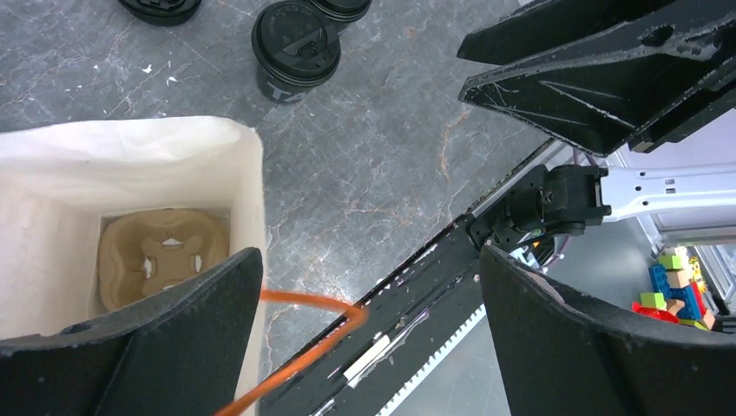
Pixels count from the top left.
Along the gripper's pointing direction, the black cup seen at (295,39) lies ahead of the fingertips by 11 inches.
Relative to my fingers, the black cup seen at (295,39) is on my left.
